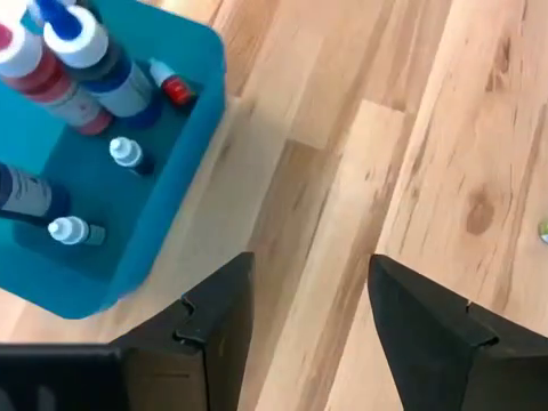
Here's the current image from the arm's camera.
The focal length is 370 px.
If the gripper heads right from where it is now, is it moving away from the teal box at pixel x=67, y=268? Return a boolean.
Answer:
True
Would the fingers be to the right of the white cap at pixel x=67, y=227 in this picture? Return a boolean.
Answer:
True
